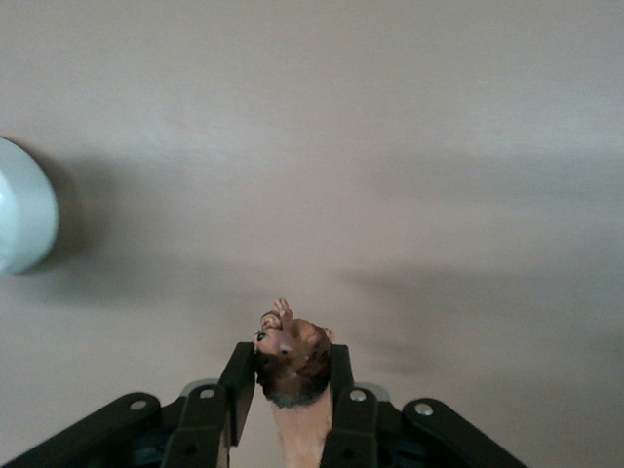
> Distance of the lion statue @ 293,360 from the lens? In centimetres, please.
The lion statue @ 293,360 lies at roughly 14.4 cm from the camera.
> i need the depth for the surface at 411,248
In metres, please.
Looking through the camera, the surface at 411,248 is about 0.281 m away.
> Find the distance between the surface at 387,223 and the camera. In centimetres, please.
The surface at 387,223 sits 28.0 cm from the camera.
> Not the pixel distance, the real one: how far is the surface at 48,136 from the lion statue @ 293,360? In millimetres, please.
Taking depth into account, the surface at 48,136 and the lion statue @ 293,360 are 283 mm apart.
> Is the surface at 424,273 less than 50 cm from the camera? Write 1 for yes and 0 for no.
1
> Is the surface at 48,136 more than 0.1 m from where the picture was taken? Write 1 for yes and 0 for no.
1
